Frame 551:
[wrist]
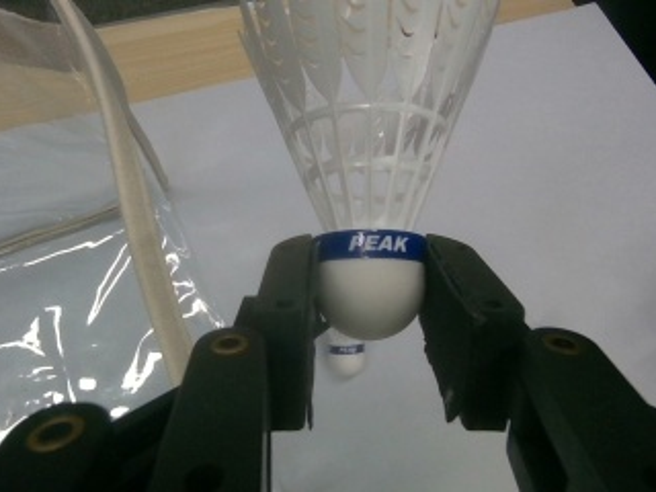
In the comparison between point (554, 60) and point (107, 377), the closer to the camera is point (107, 377).
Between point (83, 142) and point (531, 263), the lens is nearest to point (83, 142).
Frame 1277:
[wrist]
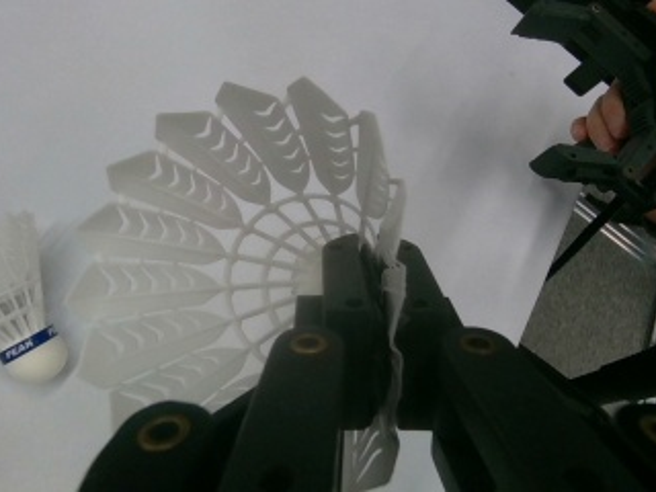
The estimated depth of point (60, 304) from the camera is 24.1cm.
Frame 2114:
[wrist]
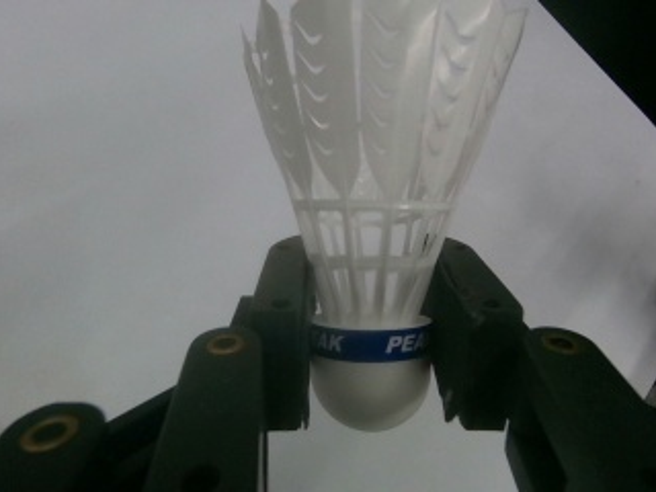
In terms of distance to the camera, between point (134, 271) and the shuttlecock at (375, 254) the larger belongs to point (134, 271).
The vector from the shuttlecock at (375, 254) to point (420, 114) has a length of 2.3cm.
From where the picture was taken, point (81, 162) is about 25.7cm away.
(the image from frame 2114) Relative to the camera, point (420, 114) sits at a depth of 6.4cm.
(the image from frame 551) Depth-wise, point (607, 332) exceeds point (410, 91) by 31.7cm.
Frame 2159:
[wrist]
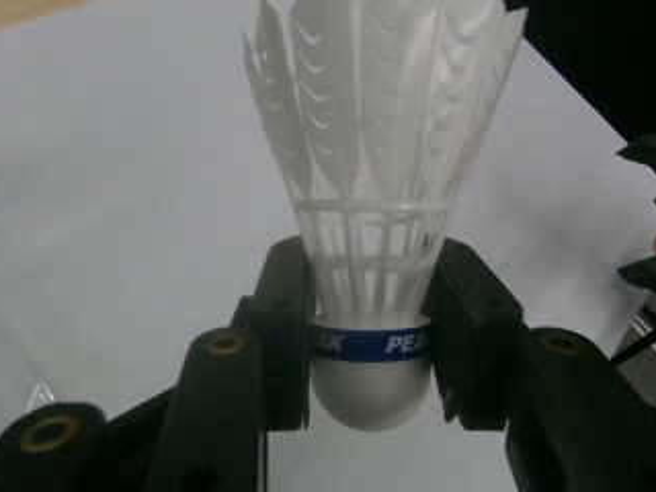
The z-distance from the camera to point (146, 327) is 27.8cm.
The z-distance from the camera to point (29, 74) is 31.0cm.
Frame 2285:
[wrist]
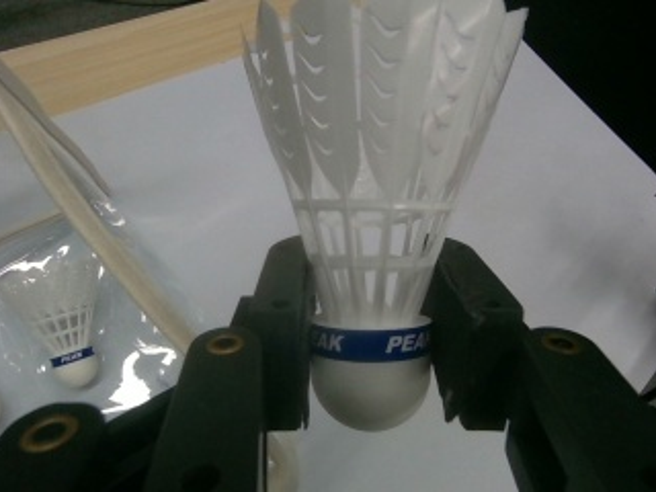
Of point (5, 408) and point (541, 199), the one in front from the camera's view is point (5, 408).
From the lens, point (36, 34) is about 120.2cm away.
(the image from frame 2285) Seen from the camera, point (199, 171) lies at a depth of 38.7cm.
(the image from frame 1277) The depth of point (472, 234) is 34.3cm.
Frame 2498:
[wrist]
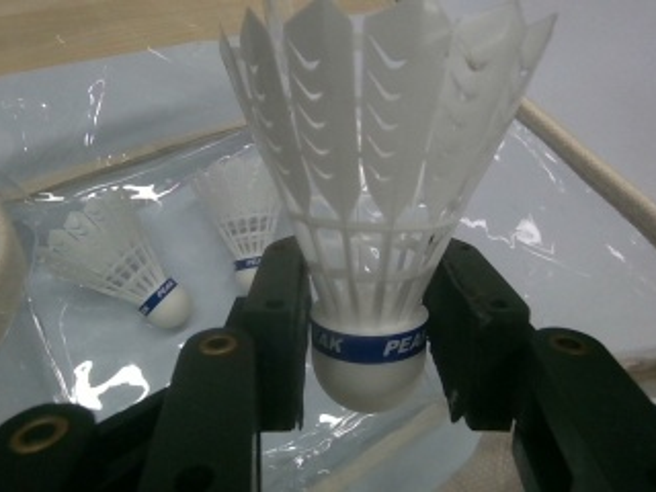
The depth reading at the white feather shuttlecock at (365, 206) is 7.0cm.
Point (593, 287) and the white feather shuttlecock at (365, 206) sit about 35.1cm from each other.
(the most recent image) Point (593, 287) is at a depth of 35.2cm.
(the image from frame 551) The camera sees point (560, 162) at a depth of 45.2cm.
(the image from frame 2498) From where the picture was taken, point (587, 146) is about 41.0cm away.
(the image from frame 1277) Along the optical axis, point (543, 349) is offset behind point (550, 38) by 88.3cm.
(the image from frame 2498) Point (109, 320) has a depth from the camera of 26.4cm.
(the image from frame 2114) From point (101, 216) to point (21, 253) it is 4.3cm.
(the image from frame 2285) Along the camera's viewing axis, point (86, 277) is 30.1cm out.
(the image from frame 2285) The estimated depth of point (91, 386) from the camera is 29.7cm.
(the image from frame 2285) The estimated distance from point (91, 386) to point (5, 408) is 5.0cm.
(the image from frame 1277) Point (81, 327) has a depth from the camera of 24.2cm.
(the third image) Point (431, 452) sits 26.6cm from the camera.
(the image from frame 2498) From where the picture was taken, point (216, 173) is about 27.0cm away.
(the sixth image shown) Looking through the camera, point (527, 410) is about 7.1cm away.
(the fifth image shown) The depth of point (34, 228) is 32.6cm.
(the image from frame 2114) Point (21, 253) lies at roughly 23.2cm from the camera.
